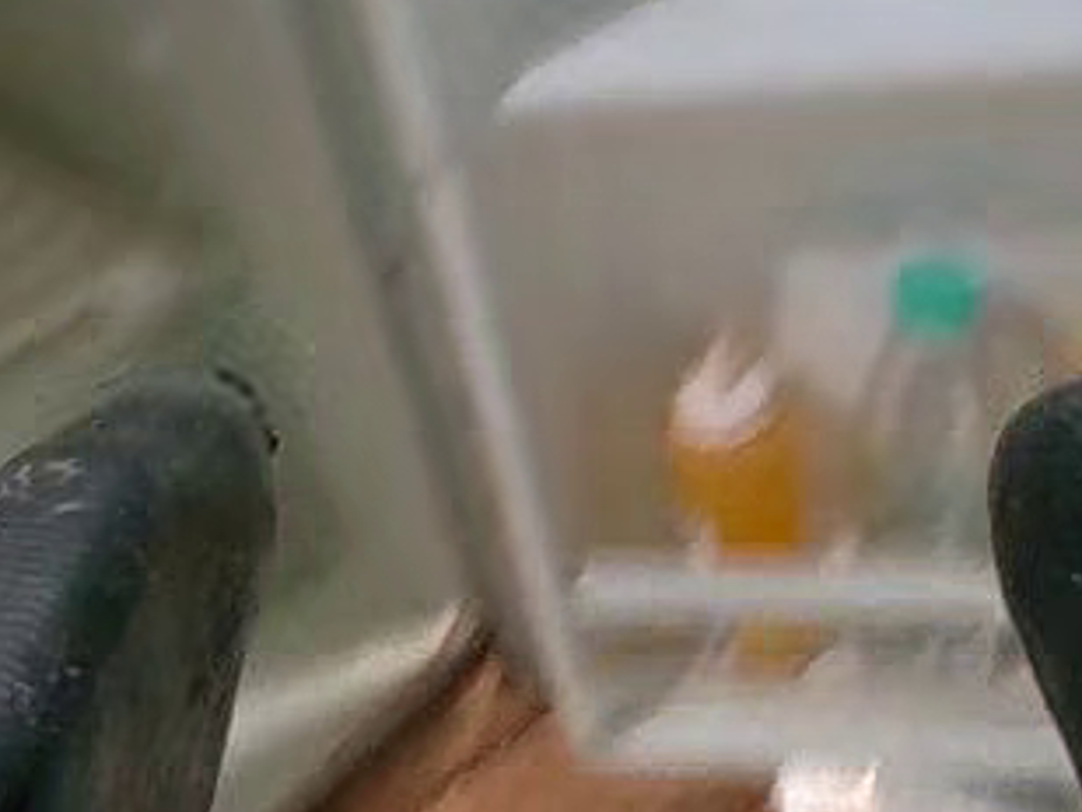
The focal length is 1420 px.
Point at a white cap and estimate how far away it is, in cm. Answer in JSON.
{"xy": [730, 393], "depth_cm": 54.7}
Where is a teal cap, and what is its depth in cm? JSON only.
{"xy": [940, 288], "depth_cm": 50.0}
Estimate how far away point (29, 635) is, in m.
0.065
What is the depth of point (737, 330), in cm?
53.1
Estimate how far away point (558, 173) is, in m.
0.465
